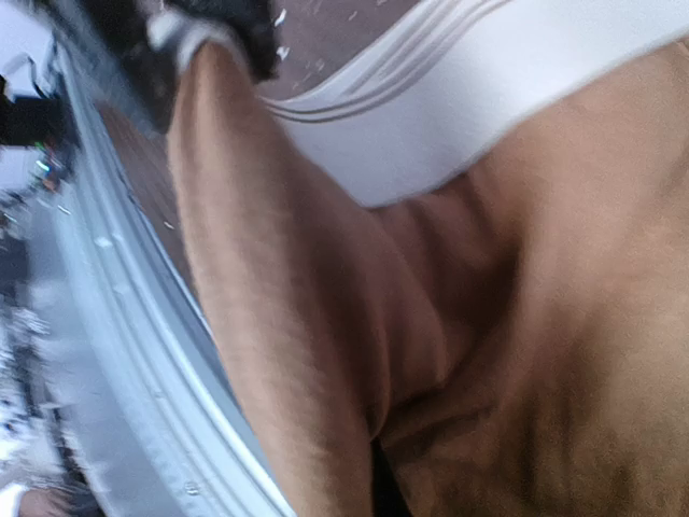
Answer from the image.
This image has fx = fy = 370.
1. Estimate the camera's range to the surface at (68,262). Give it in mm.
294 millimeters
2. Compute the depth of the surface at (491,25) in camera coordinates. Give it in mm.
78 millimeters
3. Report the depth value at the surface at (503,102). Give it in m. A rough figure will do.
0.08 meters
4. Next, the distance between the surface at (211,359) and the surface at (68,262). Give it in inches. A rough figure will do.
10 inches
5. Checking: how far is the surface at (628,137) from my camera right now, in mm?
60 millimeters
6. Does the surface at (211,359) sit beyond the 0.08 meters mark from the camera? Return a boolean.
true
